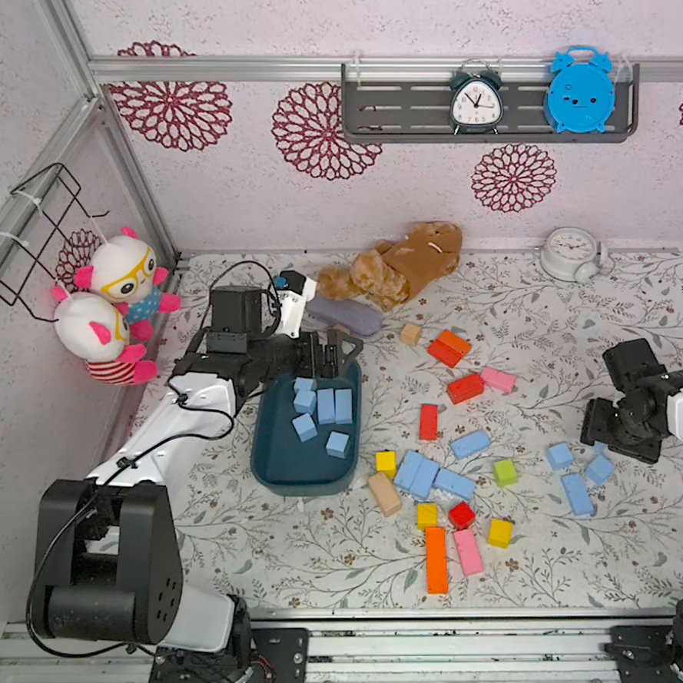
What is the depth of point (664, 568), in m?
0.832
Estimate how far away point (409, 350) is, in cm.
108.1
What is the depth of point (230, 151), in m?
1.083
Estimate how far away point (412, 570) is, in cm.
83.2
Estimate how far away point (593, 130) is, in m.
0.919
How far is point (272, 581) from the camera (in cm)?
82.4
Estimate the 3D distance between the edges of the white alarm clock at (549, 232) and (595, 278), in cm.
14.0
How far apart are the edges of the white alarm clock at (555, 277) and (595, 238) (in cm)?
12.3
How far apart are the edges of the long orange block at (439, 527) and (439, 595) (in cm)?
9.3
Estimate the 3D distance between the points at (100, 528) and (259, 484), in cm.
38.4
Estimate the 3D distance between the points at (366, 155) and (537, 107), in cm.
33.5
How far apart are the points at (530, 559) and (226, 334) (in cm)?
54.3
